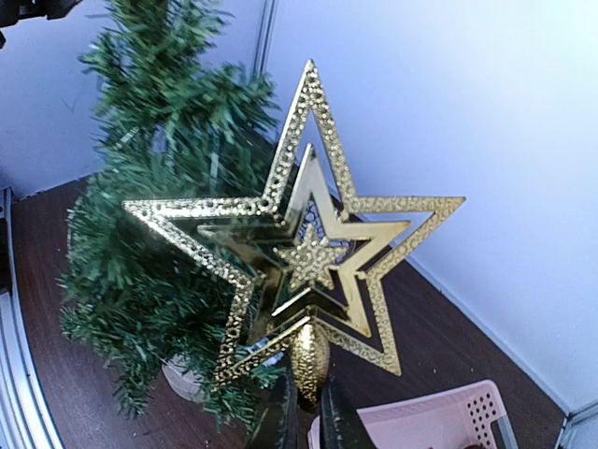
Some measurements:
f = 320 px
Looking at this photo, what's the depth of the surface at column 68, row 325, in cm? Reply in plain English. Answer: The surface at column 68, row 325 sits 23.1 cm from the camera.
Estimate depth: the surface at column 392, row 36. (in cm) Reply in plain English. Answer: Relative to the camera, the surface at column 392, row 36 sits at a depth of 53.3 cm.
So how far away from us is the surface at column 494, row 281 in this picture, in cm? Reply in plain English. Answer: The surface at column 494, row 281 appears at a camera distance of 54.7 cm.
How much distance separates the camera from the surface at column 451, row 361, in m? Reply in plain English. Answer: Measured from the camera, the surface at column 451, row 361 is 0.493 m away.
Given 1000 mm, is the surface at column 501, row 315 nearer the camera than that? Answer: yes
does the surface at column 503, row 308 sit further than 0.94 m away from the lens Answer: no
